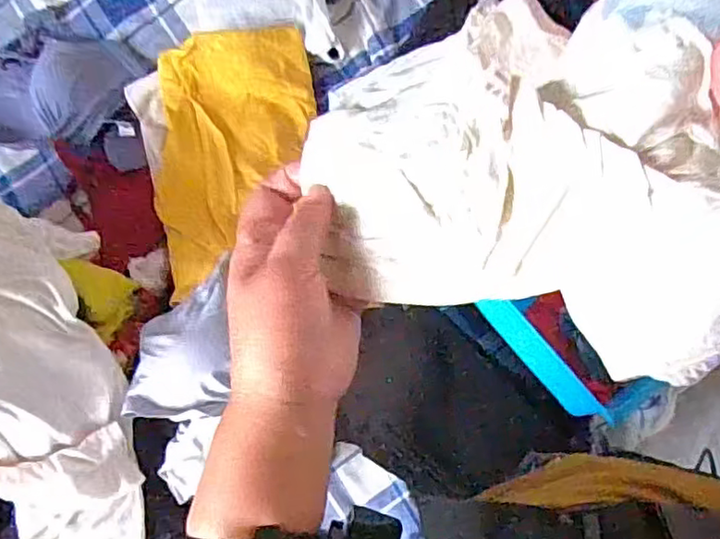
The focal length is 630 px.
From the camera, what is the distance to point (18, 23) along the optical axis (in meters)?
0.946

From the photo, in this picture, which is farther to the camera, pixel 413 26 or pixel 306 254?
pixel 413 26

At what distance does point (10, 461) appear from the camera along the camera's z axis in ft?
2.046

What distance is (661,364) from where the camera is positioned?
0.283 m

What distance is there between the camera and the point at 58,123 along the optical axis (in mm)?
863

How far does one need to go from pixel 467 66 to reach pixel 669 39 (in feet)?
0.293

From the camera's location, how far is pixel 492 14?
2.446 ft

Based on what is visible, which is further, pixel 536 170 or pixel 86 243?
pixel 86 243

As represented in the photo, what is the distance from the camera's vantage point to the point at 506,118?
30.4 centimetres

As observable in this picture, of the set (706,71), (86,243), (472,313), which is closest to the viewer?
(706,71)

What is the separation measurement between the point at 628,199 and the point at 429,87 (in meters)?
0.111

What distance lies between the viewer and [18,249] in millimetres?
663

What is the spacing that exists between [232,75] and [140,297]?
0.284m

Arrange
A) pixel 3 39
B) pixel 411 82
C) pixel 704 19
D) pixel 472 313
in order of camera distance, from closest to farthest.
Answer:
pixel 411 82 < pixel 704 19 < pixel 472 313 < pixel 3 39

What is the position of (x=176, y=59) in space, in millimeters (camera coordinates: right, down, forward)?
(-206, -236, 791)

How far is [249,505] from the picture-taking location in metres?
0.290

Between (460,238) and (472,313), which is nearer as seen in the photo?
(460,238)

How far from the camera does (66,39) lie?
0.904m

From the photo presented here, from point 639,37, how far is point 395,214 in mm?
131

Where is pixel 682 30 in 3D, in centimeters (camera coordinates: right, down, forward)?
(13.6, -9.8, 26.3)

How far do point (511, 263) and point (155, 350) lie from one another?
482 mm

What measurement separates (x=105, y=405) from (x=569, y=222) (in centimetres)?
54.2

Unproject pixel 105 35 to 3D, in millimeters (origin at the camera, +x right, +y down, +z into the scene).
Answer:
(-325, -297, 907)
